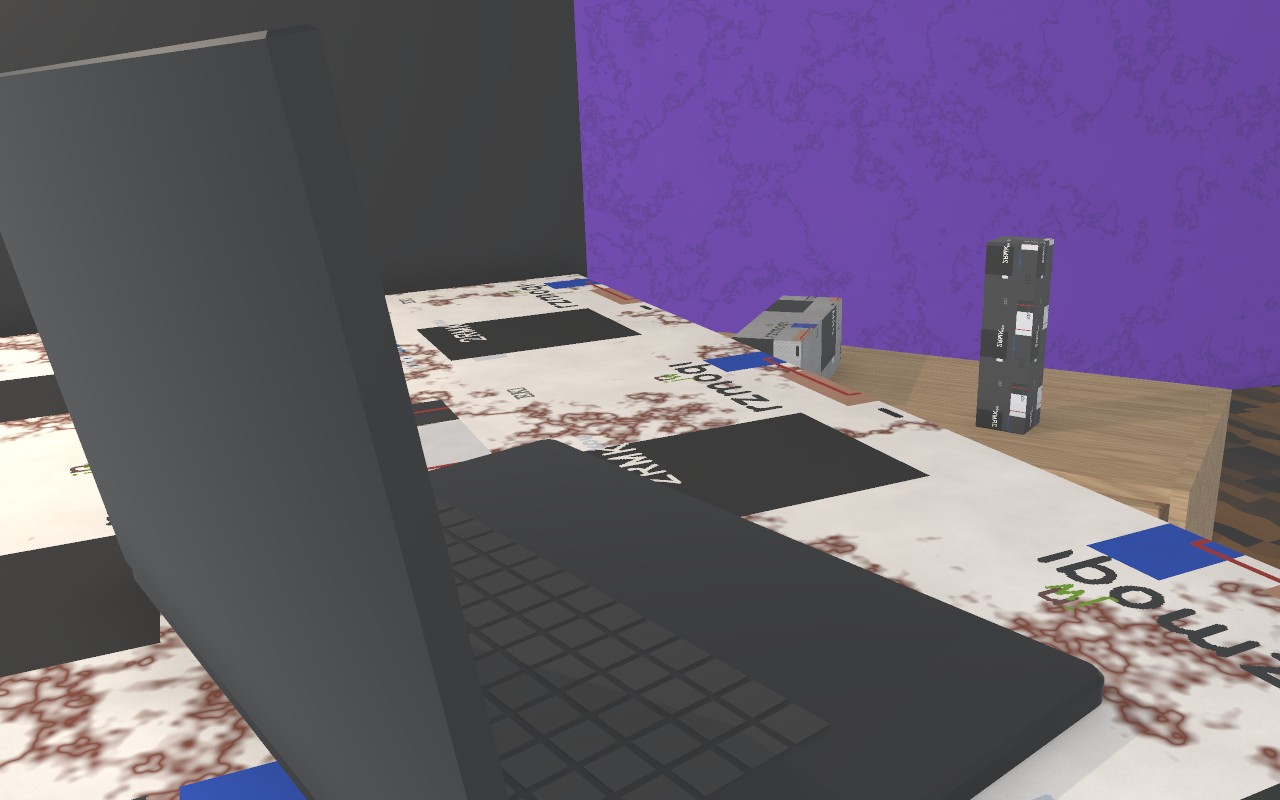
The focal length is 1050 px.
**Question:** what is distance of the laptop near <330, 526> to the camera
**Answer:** ~204 mm.

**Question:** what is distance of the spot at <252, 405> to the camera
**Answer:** ~217 mm.

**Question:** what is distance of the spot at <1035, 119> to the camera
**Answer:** ~2728 mm.

